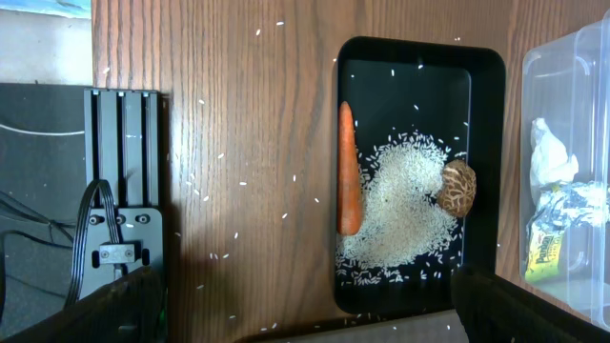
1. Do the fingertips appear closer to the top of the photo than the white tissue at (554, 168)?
no
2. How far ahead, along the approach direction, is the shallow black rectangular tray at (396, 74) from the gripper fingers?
27.7 centimetres
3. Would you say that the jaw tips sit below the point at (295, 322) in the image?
no
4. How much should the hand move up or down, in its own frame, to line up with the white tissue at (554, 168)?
8.3 centimetres down
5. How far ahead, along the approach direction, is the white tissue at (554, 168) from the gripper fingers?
25.8 centimetres
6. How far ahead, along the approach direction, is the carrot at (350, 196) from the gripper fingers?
19.6 centimetres
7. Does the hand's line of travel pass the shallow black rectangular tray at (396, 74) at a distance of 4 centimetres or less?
no
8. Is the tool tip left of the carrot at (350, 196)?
yes
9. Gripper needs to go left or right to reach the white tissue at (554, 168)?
right
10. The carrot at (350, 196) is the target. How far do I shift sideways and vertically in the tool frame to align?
4.3 centimetres right, 8.6 centimetres down
